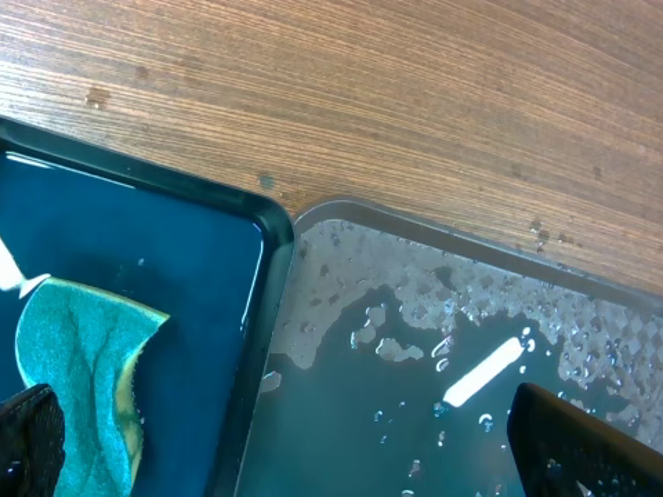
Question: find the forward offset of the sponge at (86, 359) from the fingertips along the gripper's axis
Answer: 107 millimetres.

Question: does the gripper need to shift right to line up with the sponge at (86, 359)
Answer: Nope.

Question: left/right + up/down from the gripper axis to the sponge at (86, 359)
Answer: Left 101 millimetres, then down 77 millimetres.

